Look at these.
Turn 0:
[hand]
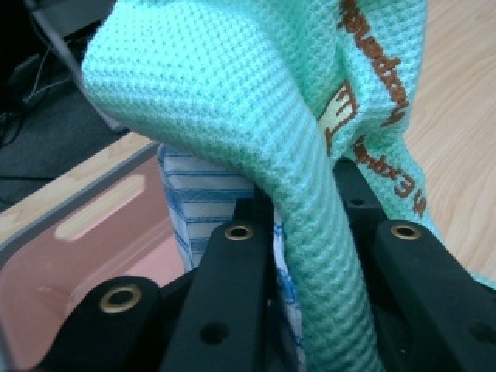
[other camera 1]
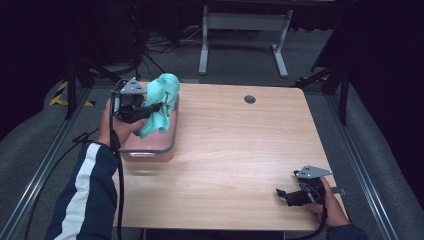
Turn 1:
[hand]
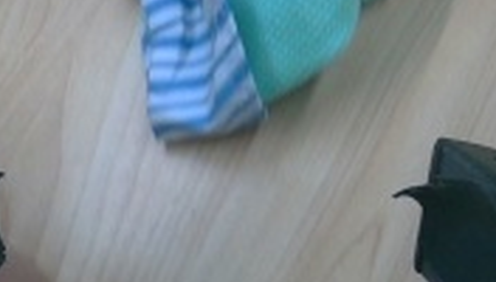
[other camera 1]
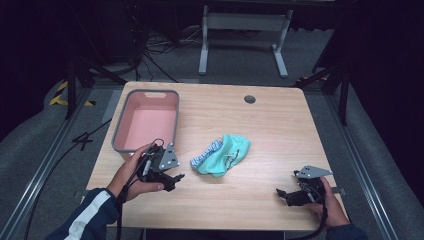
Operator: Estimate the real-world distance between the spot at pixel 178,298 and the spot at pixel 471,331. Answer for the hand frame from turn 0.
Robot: Straight line: 0.054 m.
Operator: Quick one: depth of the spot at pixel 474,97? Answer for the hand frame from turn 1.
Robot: Approximately 0.215 m.
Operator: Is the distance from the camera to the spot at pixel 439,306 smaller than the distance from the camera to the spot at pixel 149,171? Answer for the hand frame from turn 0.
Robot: Yes.
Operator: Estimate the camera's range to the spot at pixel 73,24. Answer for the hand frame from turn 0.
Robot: The spot at pixel 73,24 sits about 1.513 m away.
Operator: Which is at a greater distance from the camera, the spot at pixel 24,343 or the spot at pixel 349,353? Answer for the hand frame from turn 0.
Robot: That would be the spot at pixel 24,343.
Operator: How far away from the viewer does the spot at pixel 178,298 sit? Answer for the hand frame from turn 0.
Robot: Close to 0.072 m.
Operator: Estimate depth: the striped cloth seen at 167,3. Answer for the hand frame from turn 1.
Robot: The striped cloth seen at 167,3 sits about 0.230 m away.
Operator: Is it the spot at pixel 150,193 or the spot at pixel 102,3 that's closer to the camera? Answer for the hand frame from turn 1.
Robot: Pretty sure it's the spot at pixel 150,193.
